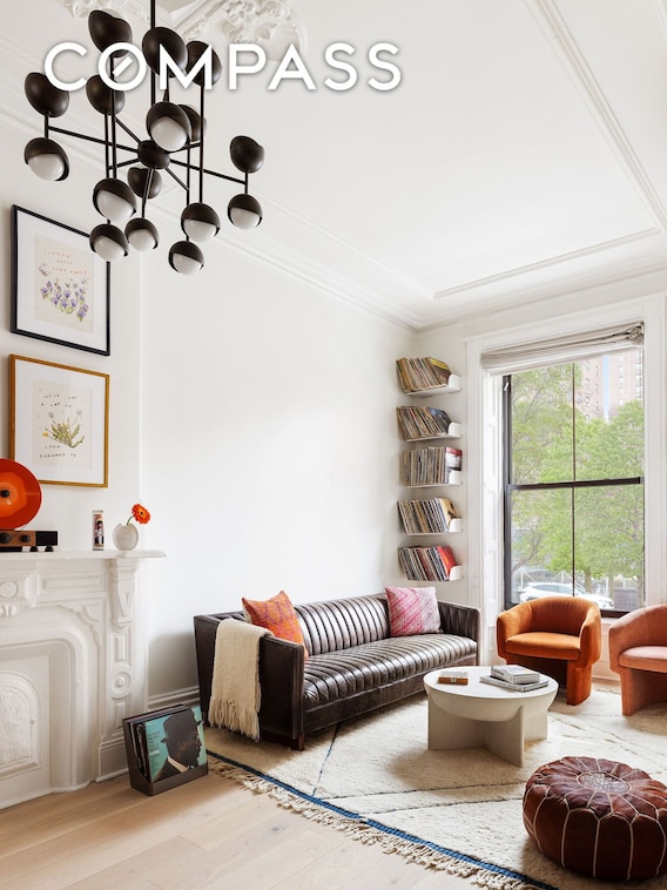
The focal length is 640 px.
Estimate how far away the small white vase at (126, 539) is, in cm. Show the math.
Edges: (127, 522), (127, 552)
Actual span: about 15.0 cm
Span in pixels = 552 - 522 = 30 px
Depth = focal length * actual span / span in pixels = 640 * 15.0 / 30 = 320.0 cm
